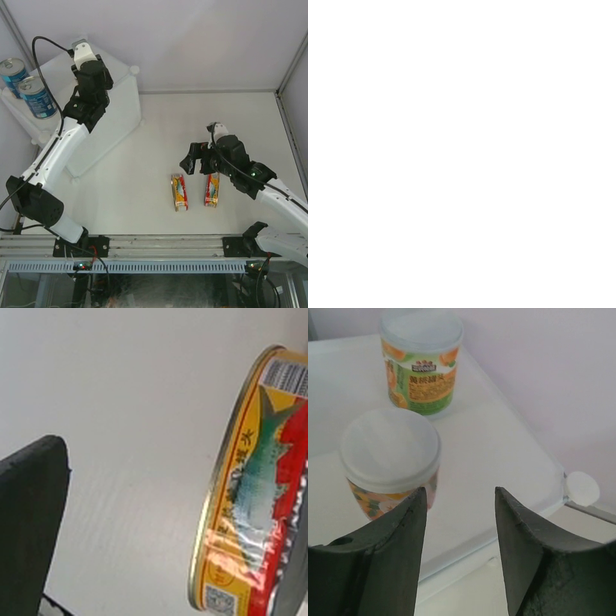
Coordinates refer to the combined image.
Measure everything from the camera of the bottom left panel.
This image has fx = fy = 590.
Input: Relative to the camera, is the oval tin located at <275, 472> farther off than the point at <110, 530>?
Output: No
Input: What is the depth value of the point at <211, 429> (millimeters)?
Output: 362 mm
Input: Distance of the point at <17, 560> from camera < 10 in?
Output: Yes
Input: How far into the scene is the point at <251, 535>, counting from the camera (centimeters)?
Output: 27.7 cm
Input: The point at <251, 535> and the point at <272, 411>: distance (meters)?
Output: 0.058 m
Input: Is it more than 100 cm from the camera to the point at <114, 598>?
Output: No
